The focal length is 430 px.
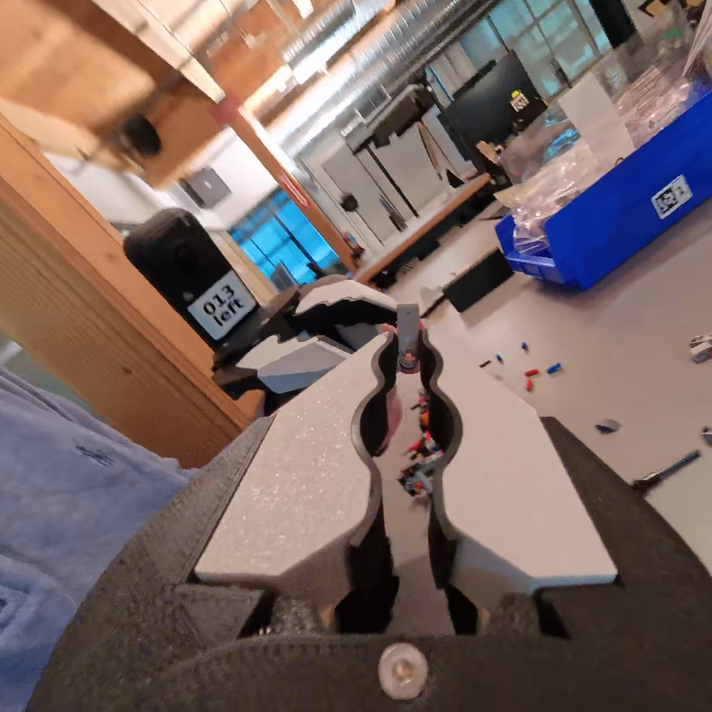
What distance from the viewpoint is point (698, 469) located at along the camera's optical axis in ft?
0.706

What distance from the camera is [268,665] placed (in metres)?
0.050

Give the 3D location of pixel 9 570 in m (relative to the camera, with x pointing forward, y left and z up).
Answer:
(0.236, 0.171, -0.110)

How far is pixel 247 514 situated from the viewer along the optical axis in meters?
0.074

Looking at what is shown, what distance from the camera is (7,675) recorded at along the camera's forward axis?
207 millimetres

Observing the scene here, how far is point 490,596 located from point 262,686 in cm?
3.7

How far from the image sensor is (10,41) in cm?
335.7

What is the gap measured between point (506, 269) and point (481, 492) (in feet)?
2.484

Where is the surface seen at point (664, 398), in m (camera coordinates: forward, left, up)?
(0.274, -0.219, -0.031)

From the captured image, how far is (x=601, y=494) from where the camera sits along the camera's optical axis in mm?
70

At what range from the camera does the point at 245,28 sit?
4773 mm

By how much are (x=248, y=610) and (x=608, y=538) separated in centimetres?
5.5

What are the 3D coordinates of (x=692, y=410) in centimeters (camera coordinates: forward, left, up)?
(25.0, -22.1, -3.6)

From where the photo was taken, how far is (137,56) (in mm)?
4253

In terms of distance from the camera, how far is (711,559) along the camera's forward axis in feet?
0.582
